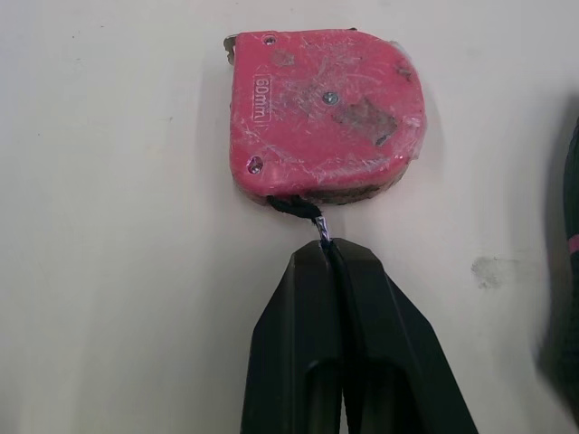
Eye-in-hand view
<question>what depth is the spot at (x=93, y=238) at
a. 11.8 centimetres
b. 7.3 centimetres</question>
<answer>a</answer>
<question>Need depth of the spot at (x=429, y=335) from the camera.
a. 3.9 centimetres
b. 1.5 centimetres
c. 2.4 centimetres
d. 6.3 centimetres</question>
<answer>d</answer>
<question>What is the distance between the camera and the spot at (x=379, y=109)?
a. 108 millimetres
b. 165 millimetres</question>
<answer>a</answer>
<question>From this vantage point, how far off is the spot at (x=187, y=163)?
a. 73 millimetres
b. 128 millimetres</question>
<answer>b</answer>
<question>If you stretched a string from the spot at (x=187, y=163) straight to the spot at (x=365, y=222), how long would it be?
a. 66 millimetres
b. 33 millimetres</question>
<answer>a</answer>
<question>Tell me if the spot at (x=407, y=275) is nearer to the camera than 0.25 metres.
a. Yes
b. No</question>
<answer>a</answer>
